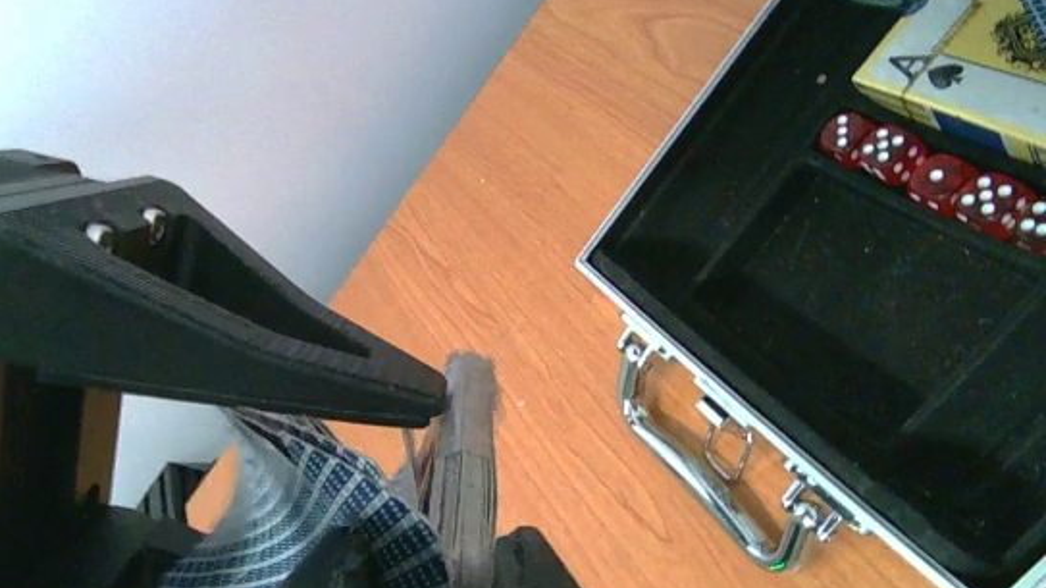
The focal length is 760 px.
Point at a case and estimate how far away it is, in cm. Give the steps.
Location: (850, 326)
Edge pixels: (594, 238), (987, 238)
Span in the image = 987 − 594 = 393 px
Real span ≈ 14.6 cm
Distance from the camera = focal length × real span ÷ span in the image = 760 × 14.6 ÷ 393 = 28.2 cm
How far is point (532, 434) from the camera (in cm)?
37.4
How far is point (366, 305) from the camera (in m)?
0.536
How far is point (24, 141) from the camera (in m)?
0.502
